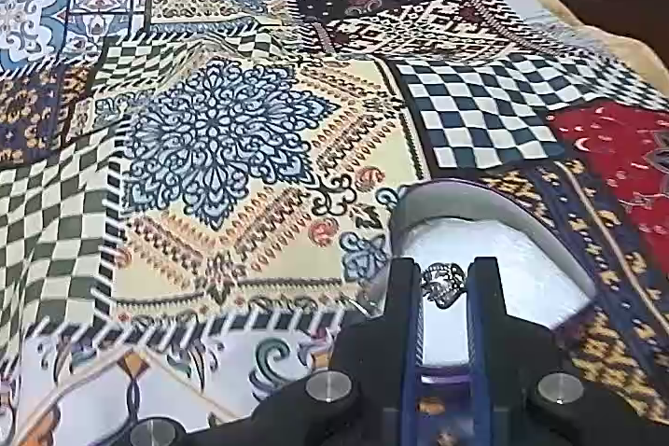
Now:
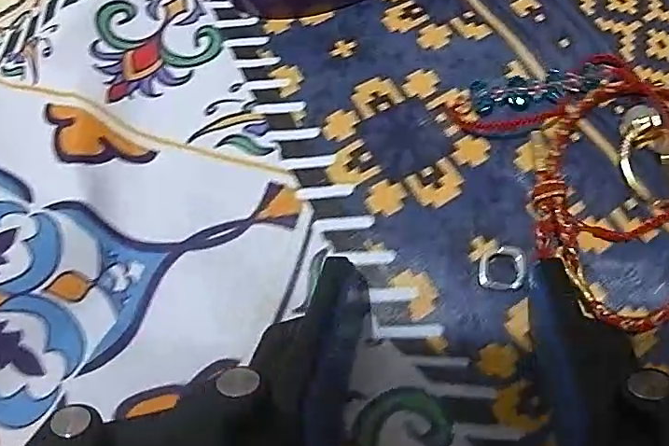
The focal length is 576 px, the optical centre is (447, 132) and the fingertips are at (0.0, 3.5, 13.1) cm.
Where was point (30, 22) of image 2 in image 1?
[196, 325]
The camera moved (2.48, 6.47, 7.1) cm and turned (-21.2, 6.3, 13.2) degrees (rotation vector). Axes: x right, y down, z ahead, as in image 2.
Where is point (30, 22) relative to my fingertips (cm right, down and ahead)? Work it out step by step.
Match in image 1: (196, 325)
Lens distortion: too large to triangulate
Depth by eye ≈ 15.9 cm
Right of the camera ≈ -14.5 cm
Down from the camera ≈ -3.8 cm
From the fingertips = (right, down, depth) − fingertips = (-14.5, -3.8, 15.9) − (0.0, 3.5, 13.1) = (-14.5, -7.3, 2.8) cm
Would the fingertips close on that exact spot? no
